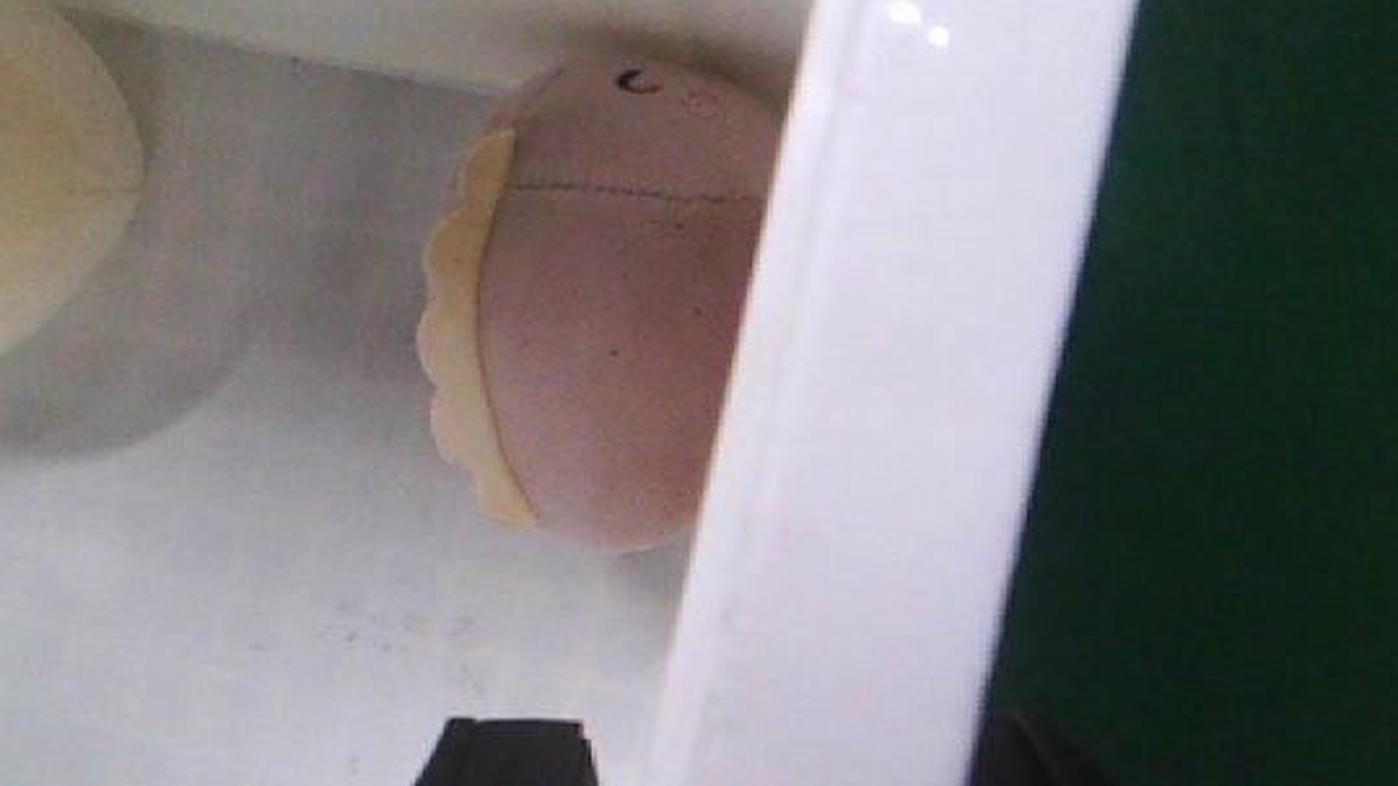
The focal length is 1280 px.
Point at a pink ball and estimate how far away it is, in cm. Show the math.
Location: (587, 263)
Endpoints: (532, 522), (632, 60)
Size in pixels = √((632 − 532)² + (522 − 60)²) = 473 px
Physical size ≈ 8.4 cm
Depth = focal length × physical size / size in pixels = 1280 × 8.4 / 473 = 22.7 cm
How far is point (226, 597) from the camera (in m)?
0.30
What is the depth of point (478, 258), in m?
0.22
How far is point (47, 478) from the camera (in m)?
0.31
